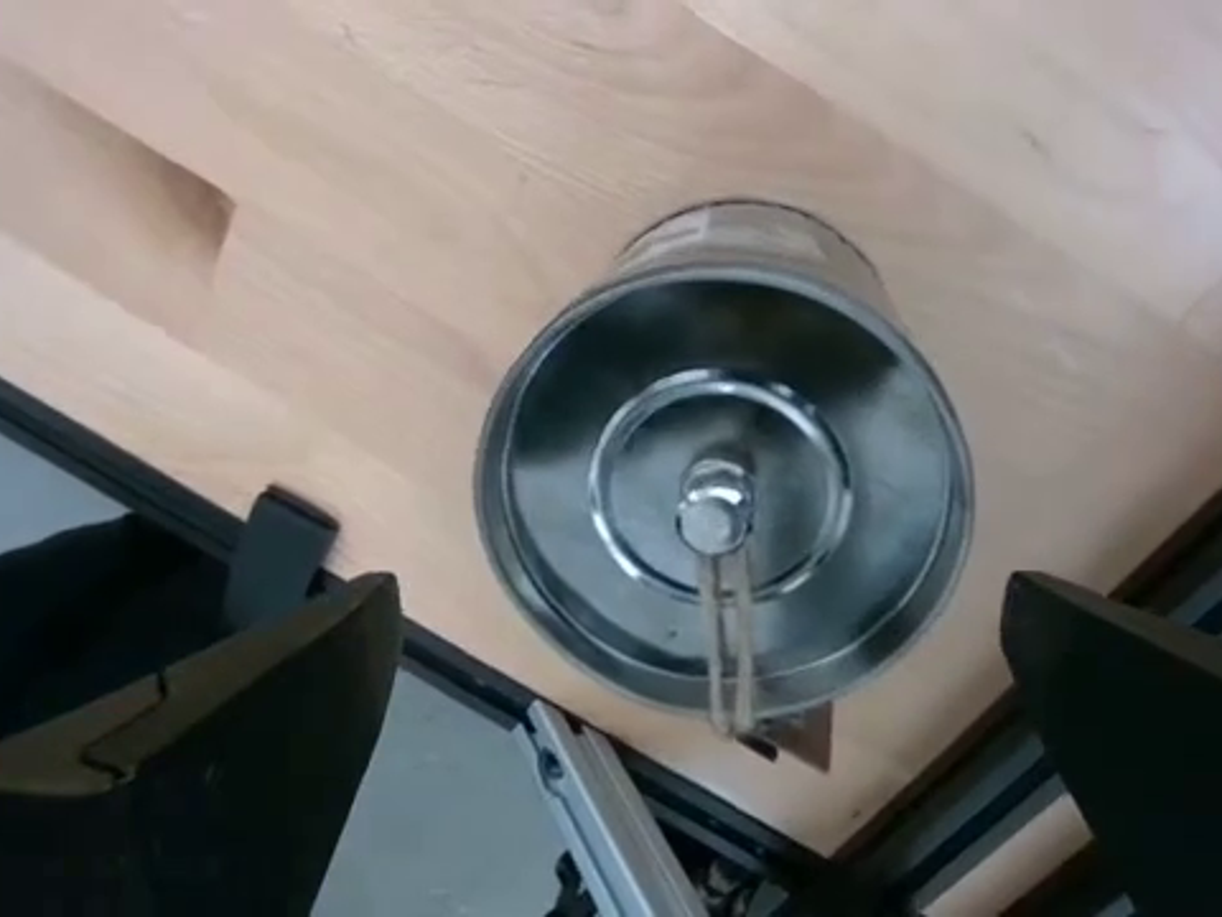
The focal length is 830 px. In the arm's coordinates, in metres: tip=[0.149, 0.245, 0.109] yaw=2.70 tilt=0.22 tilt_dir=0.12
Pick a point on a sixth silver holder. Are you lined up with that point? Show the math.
Sixth silver holder: pixel (726, 457)
Where the gripper would land: (707, 553)
Error right in the picture ≈ 0.002 m
Error up in the picture ≈ 0.013 m
Picture right, in the arm's axes = (cos(yaw), sin(yaw)) = (cos(2.70), sin(2.70)) = (-0.904, 0.427)
Picture up, in the arm's axes = (-sin(yaw), cos(yaw)) = (-0.427, -0.904)
Move = error right × picture right + error up × picture up = 0.002 × (-0.904, 0.427) + 0.013 × (-0.427, -0.904) = (-0.007, -0.011) m
Target = tip + move = (0.149, 0.245) + (-0.007, -0.011) = (0.142, 0.234) m
Length of the move = √((-0.007)² + (-0.011)²) = 0.013 m
Lined up (within 0.02 m)? 0.013 < 0.02, so yes
